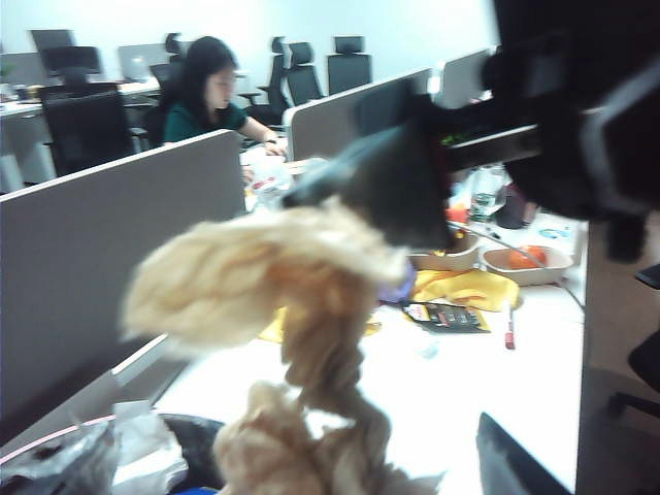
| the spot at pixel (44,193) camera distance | 0.625 m |
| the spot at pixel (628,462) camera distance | 1.493 m |
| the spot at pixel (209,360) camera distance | 0.830 m |
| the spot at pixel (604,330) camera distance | 2.118 m |
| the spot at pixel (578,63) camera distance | 0.138 m |
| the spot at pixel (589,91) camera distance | 0.136 m |
